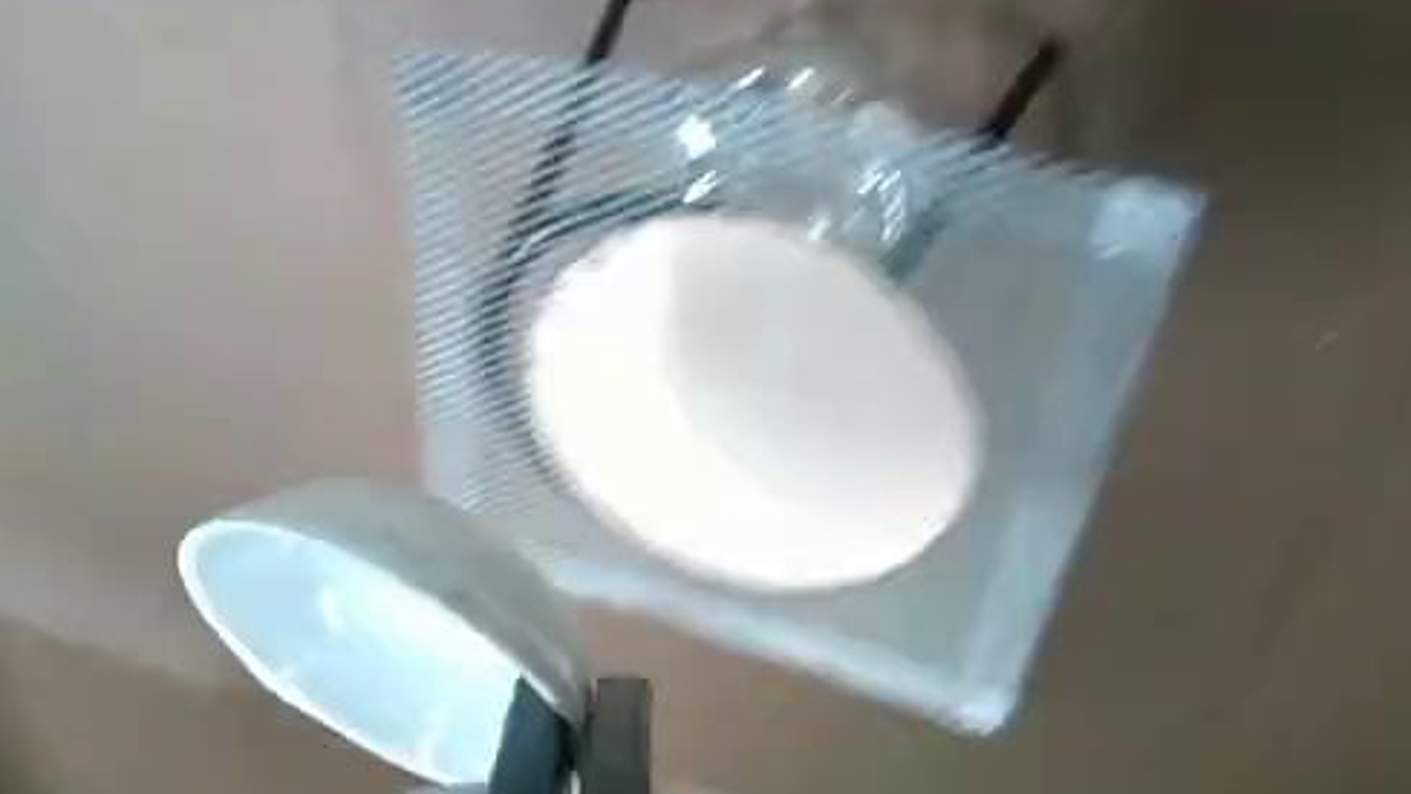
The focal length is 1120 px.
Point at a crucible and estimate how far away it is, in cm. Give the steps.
Pixel: (748, 397)
Opposite edges: (596, 248), (908, 561)
Span in the image = sqrt((908 - 596)**2 + (561 - 248)**2) = 442 px
Actual span ~ 8.2 cm
Depth = focal length * actual span / span in the image = 1120 * 8.2 / 442 = 20.8 cm
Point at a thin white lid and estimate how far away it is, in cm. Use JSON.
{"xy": [373, 622], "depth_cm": 16.7}
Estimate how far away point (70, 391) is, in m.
0.488
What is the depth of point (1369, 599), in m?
0.332
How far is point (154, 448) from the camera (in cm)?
49.1
